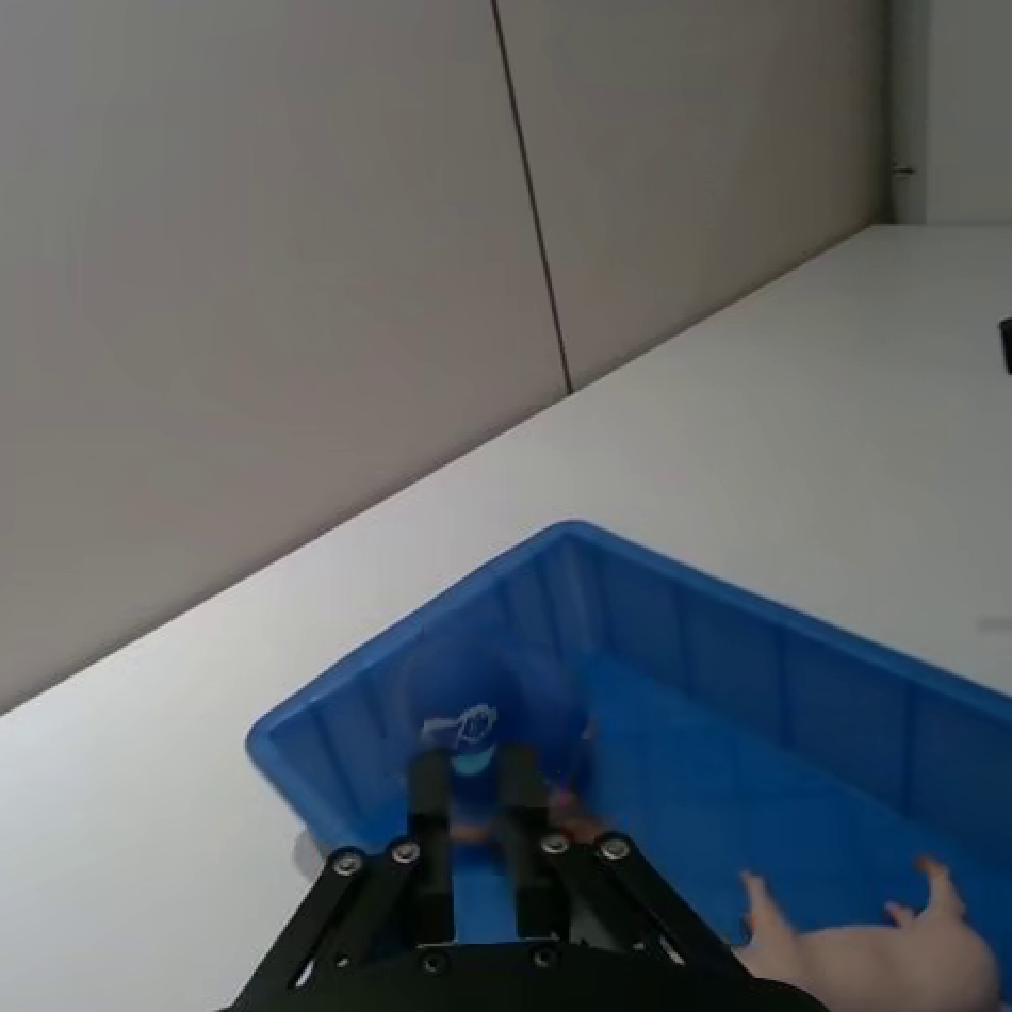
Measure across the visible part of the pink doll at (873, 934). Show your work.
Actual span ≈ 6.0 cm
Edge pixels: (753, 934), (978, 934)
Span in the image = 978 - 753 = 225 px
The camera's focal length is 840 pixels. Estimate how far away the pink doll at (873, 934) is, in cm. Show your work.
Distance from the camera = focal length * actual span / span in the image = 840 * 6.0 / 225 = 22.4 cm
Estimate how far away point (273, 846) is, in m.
0.348
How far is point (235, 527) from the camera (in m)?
0.542
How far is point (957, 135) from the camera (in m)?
0.743
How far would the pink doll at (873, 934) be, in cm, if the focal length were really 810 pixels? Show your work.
Distance from the camera = focal length * actual span / span in the image = 810 * 6.0 / 225 = 21.6 cm
